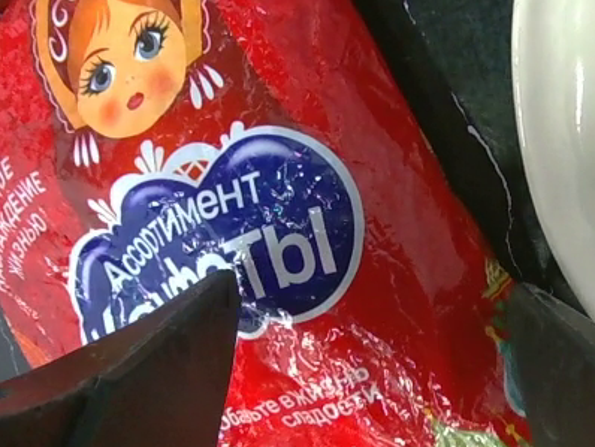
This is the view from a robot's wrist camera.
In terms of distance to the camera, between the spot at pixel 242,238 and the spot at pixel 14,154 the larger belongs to the spot at pixel 14,154.
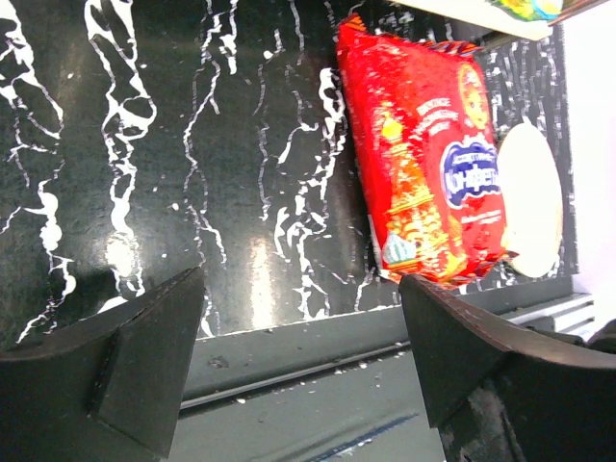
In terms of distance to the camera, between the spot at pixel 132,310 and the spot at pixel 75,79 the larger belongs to the spot at pixel 75,79.
